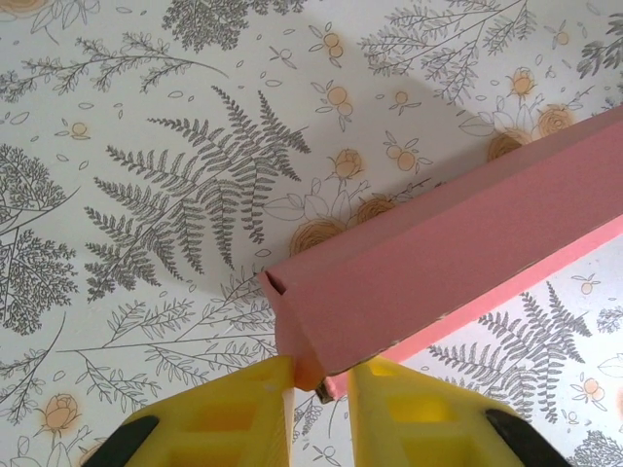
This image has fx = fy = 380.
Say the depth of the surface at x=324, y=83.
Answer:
243 millimetres
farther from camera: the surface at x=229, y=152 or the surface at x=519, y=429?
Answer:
the surface at x=229, y=152
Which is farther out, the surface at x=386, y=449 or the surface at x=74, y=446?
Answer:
the surface at x=74, y=446
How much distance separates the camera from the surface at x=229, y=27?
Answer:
236 millimetres
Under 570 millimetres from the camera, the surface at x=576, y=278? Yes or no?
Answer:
yes
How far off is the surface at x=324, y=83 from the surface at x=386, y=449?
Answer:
228 millimetres
